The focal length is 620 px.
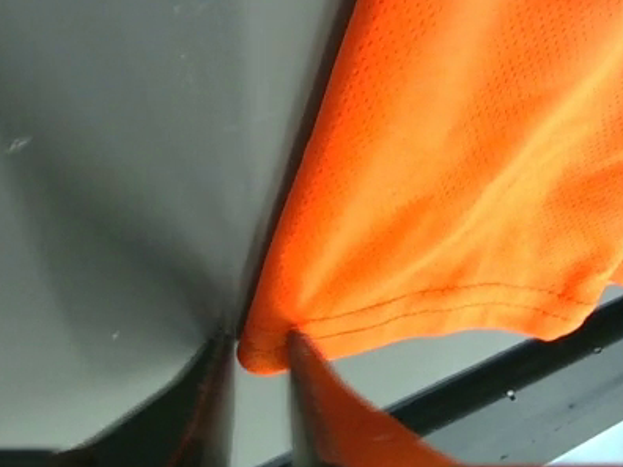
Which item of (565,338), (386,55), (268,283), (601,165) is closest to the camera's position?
(386,55)

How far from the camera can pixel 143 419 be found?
3.48 inches

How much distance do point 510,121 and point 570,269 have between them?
0.071 metres

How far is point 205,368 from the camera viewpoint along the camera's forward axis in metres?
0.113

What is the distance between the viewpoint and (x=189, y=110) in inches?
4.09

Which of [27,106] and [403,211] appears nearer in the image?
[27,106]

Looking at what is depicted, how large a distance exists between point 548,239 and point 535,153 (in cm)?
3.8

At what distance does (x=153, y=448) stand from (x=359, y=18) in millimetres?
77

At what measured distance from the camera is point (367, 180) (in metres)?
0.132

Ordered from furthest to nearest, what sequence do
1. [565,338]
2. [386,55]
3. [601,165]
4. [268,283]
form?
[565,338] → [601,165] → [268,283] → [386,55]

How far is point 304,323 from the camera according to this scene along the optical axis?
0.151m

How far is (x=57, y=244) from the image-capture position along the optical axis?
0.107 metres

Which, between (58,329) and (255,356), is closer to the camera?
(58,329)

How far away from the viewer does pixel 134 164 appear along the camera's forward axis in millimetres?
105

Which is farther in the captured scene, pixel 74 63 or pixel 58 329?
pixel 58 329

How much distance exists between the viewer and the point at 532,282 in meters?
0.194

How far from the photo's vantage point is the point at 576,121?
16.3cm

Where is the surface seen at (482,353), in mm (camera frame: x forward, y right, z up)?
(237, 64, -46)

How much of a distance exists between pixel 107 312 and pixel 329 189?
0.172 feet

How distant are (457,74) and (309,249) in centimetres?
4.7

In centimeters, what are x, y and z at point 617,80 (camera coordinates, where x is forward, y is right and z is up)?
(16.2, 7.6, 3.8)

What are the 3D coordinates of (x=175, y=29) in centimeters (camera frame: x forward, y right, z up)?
(9.3, -2.1, 3.1)
